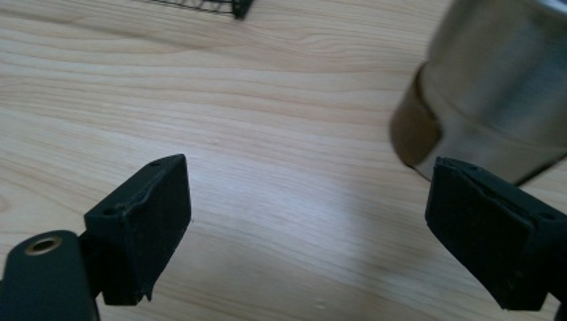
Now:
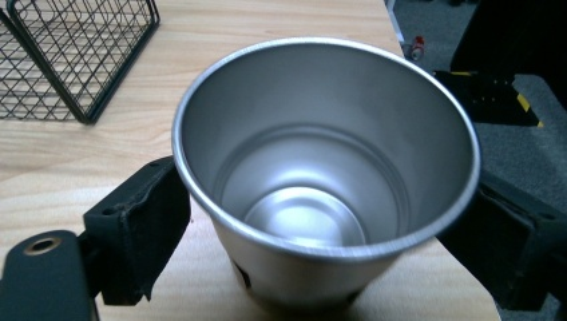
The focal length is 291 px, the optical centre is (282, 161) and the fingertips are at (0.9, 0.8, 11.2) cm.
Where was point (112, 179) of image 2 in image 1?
[270, 66]
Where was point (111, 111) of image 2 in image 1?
[256, 11]
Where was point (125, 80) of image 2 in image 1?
out of view
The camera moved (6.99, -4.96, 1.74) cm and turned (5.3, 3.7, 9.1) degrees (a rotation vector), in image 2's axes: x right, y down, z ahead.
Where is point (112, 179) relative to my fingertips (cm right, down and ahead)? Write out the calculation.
Match in image 1: (270, 66)
Lens distortion: small
With the camera's turn undone = (270, 66) rotated by (-5.3, -3.7, -9.1) degrees = (239, 99)
Parallax in x = 239 - 112 = 127 px
Pixels from centre = 239 - 282 = -43 px
Depth = (focal length × move right - pixels from centre × move ahead) / parallax = (291 × 6.99 - (-43) × 1.74) / 127 = (2034.09 - (-74.82)) / 127 = 2108.91 / 127 = 16.6 cm
Right of the camera = (x - centre x) × depth / focal length = (112 - 282) × 16.6 / 291 = -9.7 cm
Down from the camera = (y - centre y) × depth / focal length = (179 - 161) × 16.6 / 291 = 1.0 cm
From the fingertips = (right, down, depth) - fingertips = (-9.7, 1.0, 16.6) - (0.9, 0.8, 11.2) = (-10.6, 0.2, 5.4) cm
If I closed now, would that point be between the fingertips? no
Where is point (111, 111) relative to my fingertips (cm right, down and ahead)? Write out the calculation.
Match in image 1: (256, 11)
Lens distortion: small
With the camera's turn undone = (256, 11) rotated by (-5.3, -3.7, -9.1) degrees = (218, 49)
Parallax in x = 218 - 111 = 107 px
Pixels from centre = 218 - 282 = -64 px
Depth = (focal length × move right - pixels from centre × move ahead) / parallax = (291 × 6.99 - (-64) × 1.74) / 107 = (2034.09 - (-111.36)) / 107 = 2145.45 / 107 = 20.1 cm
Right of the camera = (x - centre x) × depth / focal length = (111 - 282) × 20.1 / 291 = -11.8 cm
Down from the camera = (y - centre y) × depth / focal length = (111 - 161) × 20.1 / 291 = -3.5 cm
From the fingertips = (right, down, depth) - fingertips = (-11.8, -3.5, 20.1) - (0.9, 0.8, 11.2) = (-12.7, -4.3, 8.9) cm
If I closed now, would that point be between the fingertips? no
